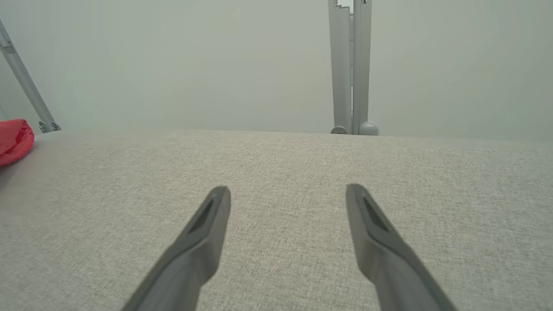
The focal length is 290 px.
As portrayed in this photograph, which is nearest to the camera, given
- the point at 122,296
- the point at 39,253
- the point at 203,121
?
the point at 122,296

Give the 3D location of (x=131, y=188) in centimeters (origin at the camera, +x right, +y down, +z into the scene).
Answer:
(-13.3, 3.1, 26.6)

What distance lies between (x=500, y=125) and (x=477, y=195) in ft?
1.446

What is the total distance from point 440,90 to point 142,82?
27.87 inches

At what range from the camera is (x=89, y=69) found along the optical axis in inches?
32.72

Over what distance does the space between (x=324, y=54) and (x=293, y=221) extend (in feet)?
1.506

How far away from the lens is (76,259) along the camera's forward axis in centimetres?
19.5

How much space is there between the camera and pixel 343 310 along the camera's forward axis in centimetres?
13.8

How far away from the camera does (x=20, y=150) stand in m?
0.387

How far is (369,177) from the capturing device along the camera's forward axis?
0.232m

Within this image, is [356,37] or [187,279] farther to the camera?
[356,37]

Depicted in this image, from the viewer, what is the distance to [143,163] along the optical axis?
0.312 metres

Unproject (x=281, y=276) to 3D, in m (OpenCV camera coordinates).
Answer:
(0.003, 0.068, 0.159)

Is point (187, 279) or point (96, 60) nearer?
point (187, 279)

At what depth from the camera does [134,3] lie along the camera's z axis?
67.0 centimetres

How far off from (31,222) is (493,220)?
35.5 cm

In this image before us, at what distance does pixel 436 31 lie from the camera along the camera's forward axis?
1.640 feet

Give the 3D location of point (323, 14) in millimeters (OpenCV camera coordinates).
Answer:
(86, -257, 544)

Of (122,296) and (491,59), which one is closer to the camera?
(122,296)

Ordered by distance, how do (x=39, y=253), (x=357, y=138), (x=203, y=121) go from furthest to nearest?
(x=203, y=121), (x=357, y=138), (x=39, y=253)

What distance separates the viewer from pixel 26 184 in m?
0.312

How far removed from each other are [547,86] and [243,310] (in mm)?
605

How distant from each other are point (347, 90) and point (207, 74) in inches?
12.88
